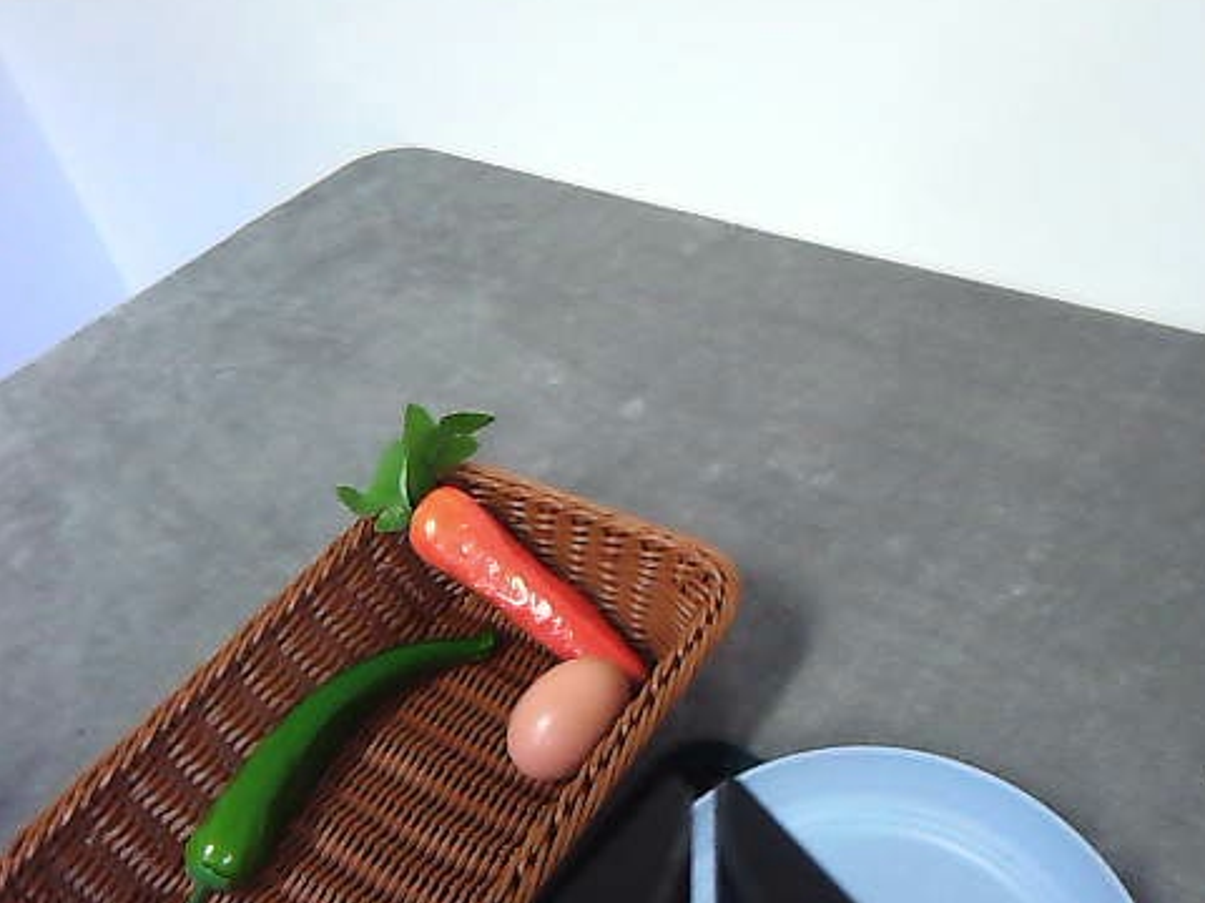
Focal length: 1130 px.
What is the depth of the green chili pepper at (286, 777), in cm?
47.6
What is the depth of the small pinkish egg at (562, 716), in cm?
46.5
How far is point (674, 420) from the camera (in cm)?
68.2
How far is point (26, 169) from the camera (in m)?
1.240
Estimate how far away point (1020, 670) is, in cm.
51.9
